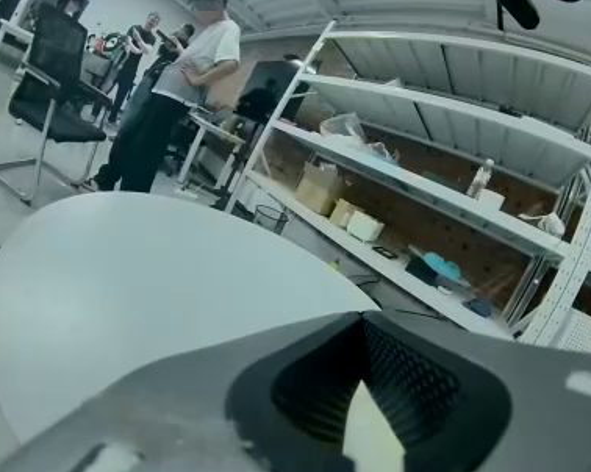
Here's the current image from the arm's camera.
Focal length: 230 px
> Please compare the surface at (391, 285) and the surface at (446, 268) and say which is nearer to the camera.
the surface at (446, 268)
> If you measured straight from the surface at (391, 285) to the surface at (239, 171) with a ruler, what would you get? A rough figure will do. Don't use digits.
one hundred ninety-nine centimetres
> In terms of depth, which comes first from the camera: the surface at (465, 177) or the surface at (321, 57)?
the surface at (465, 177)
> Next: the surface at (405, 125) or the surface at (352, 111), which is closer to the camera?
the surface at (405, 125)
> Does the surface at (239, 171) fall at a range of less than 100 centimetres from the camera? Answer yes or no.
no
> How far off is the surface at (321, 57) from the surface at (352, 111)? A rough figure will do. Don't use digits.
one hundred fifteen centimetres
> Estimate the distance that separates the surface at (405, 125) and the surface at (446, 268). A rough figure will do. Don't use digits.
one hundred two centimetres
